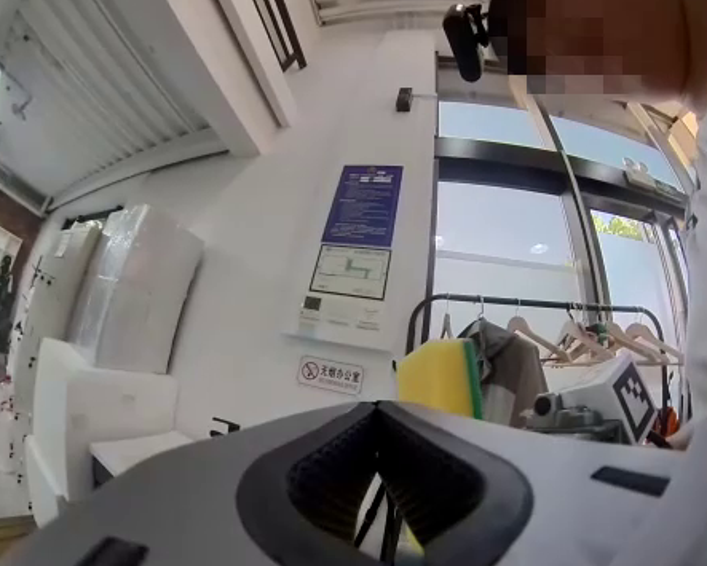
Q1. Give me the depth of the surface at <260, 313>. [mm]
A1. 1036

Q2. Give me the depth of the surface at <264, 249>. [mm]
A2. 1163

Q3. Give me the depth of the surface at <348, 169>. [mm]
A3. 1216

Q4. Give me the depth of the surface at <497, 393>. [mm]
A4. 522

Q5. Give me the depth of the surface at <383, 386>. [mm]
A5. 808

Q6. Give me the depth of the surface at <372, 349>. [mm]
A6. 867

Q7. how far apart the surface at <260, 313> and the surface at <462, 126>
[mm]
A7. 2153

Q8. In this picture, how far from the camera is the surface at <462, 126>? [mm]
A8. 1770

